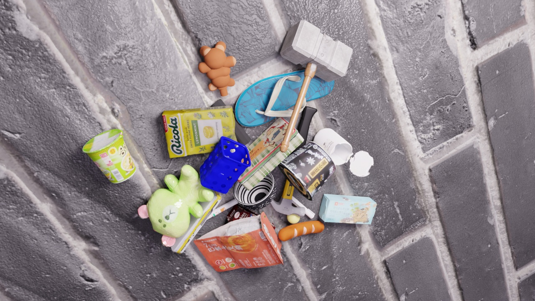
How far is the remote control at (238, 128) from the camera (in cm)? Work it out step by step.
Opposite edges: (215, 101), (247, 143)
True size across the line of sight ~ 14.3 cm
Size in the image = sqrt((247 - 215)**2 + (143 - 101)**2) = 53 px
Focal length ~ 380 px
Distance from the camera = focal length * true size / size in the image = 380 * 14.3 / 53 = 102.5 cm
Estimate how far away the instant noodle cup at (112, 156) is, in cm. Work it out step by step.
Opposite edges: (99, 133), (120, 182)
True size across the line of sight ~ 13.1 cm
Size in the image = sqrt((120 - 99)**2 + (182 - 133)**2) = 53 px
Distance from the camera = focal length * true size / size in the image = 380 * 13.1 / 53 = 93.9 cm
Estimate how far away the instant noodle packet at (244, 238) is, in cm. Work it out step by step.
Opposite edges: (204, 258), (278, 236)
True size across the line of sight ~ 22.2 cm
Size in the image = sqrt((278 - 204)**2 + (258 - 236)**2) = 77 px
Distance from the camera = focal length * true size / size in the image = 380 * 22.2 / 77 = 109.6 cm
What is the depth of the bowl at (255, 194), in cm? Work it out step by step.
Opposite edges: (234, 197), (276, 186)
True size across the line of sight ~ 12.1 cm
Size in the image = sqrt((276 - 234)**2 + (197 - 186)**2) = 43 px
Distance from the camera = focal length * true size / size in the image = 380 * 12.1 / 43 = 106.9 cm
